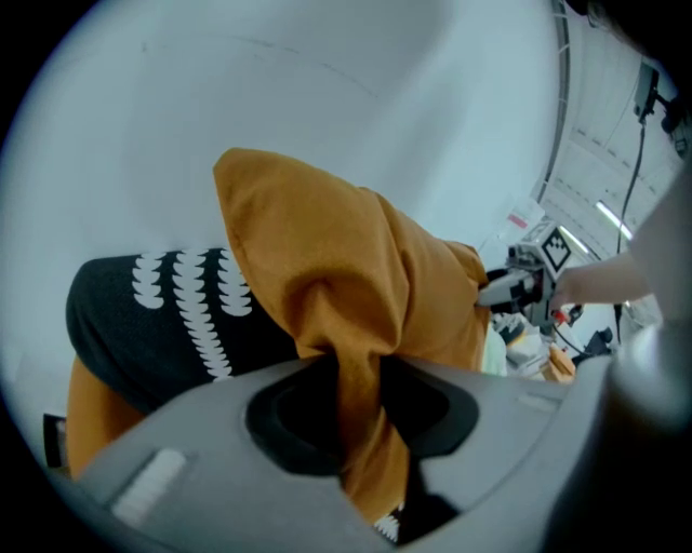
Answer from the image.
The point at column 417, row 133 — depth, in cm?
31.4
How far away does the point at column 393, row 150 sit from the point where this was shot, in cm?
32.4
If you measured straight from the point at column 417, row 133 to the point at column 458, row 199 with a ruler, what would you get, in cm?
43.9
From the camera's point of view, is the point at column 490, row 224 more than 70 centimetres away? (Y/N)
Y.
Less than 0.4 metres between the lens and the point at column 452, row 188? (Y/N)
N.
